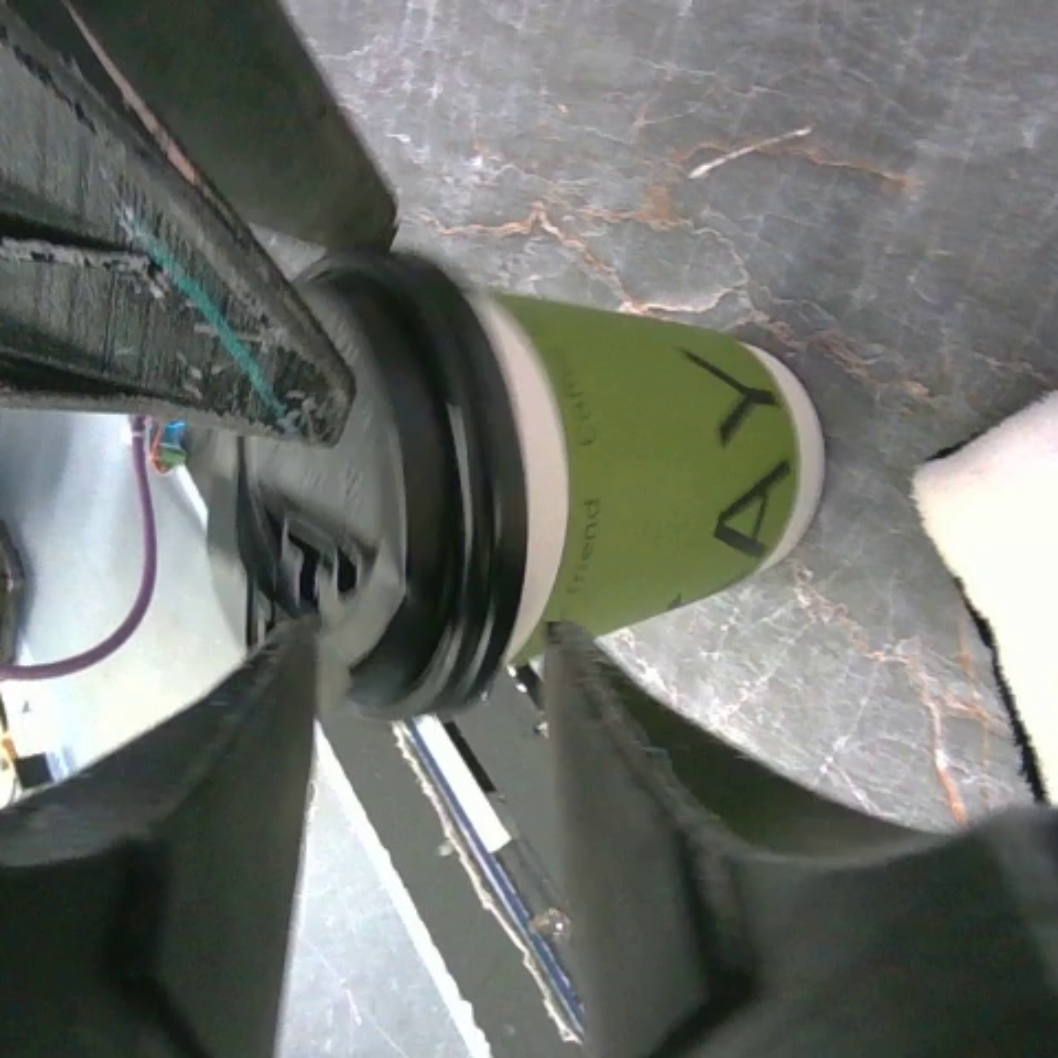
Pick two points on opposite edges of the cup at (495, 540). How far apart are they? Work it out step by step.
Physical span ≈ 7.4 cm
Edges: (453, 707), (555, 303)
Span in the image = √((555 - 453)² + (707 - 303)²) = 417 px
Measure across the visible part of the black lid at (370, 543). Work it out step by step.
Physical span ≈ 8.1 cm
Edges: (336, 258), (391, 717)
Span in the image = √((391 - 336)² + (717 - 258)²) = 462 px
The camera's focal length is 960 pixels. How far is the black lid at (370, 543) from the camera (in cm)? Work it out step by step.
Depth = focal length × physical span / span in the image = 960 × 8.1 / 462 = 16.8 cm
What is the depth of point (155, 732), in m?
0.098
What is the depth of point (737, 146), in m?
0.232
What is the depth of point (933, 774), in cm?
20.7
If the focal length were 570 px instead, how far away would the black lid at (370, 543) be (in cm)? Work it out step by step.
Depth = focal length × physical span / span in the image = 570 × 8.1 / 462 = 10.0 cm
